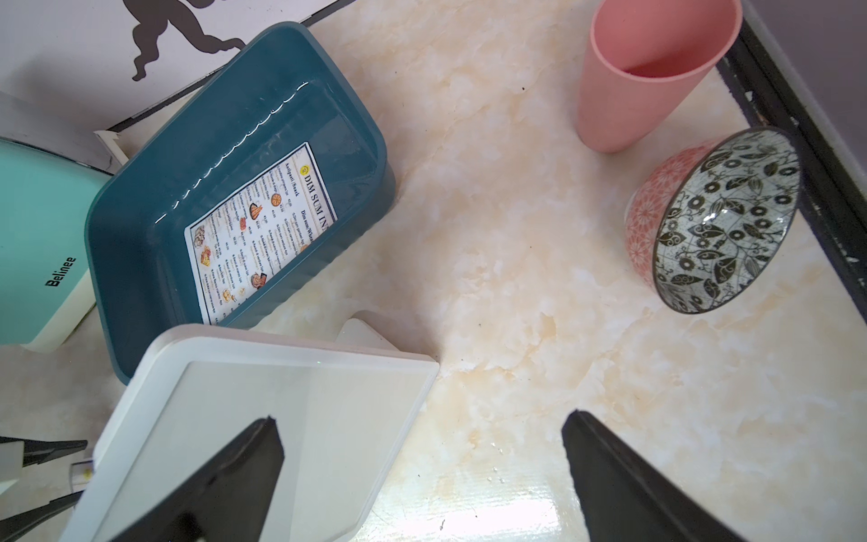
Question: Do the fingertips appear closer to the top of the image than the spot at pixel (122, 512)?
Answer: Yes

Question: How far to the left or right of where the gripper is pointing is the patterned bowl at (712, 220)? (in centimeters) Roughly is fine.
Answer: 23 centimetres to the right

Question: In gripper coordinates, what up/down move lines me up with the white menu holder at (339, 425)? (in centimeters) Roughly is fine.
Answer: 9 centimetres down

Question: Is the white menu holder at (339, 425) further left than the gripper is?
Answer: Yes

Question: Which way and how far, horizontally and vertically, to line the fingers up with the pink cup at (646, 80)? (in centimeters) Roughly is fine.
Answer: 14 centimetres to the right and 10 centimetres up

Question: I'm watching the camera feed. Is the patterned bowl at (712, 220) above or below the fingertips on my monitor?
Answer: Above

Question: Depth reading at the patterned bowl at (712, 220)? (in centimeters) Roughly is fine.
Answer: ~25 centimetres

